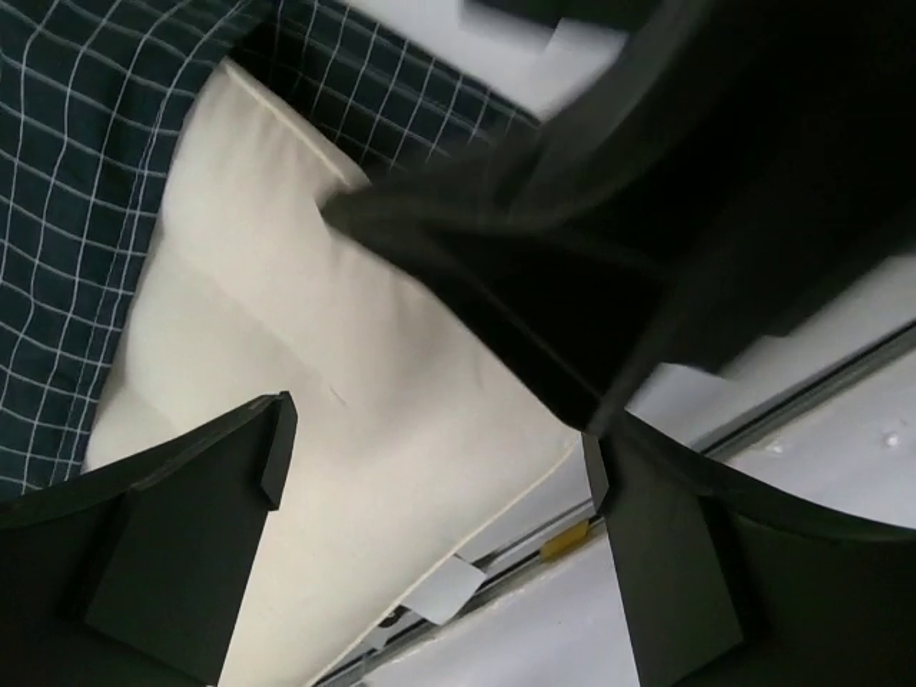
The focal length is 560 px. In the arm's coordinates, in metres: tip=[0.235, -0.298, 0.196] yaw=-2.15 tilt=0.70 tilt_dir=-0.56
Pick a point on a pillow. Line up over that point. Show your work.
Pillow: at (421, 440)
Going straight down, the gripper lands at: (454, 321)
Offset right in the picture ≈ -0.013 m
Offset up in the picture ≈ -0.046 m
Picture right, in the arm's axes = (cos(yaw), sin(yaw)) = (cos(-2.15), sin(-2.15)) = (-0.547, -0.837)
Picture up, in the arm's axes = (-sin(yaw), cos(yaw)) = (0.837, -0.547)
Move = offset right × picture right + offset up × picture up = -0.013 × (-0.547, -0.837) + (-0.046) × (0.837, -0.547) = (-0.031, 0.036) m
New position = tip + move = (0.235, -0.298) + (-0.031, 0.036) = (0.204, -0.262) m
Distance to move = √((-0.031)² + 0.036²) = 0.048 m
Already lined up (within 0.02 m)? 0.048 ≥ 0.02, so no
